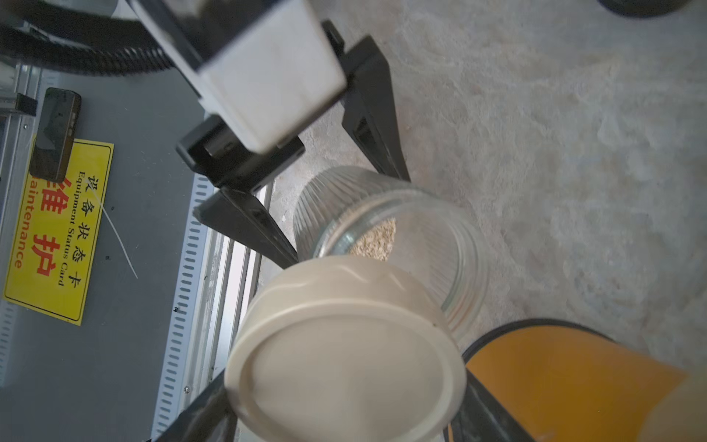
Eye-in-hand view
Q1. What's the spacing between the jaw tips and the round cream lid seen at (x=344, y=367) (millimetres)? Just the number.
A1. 14

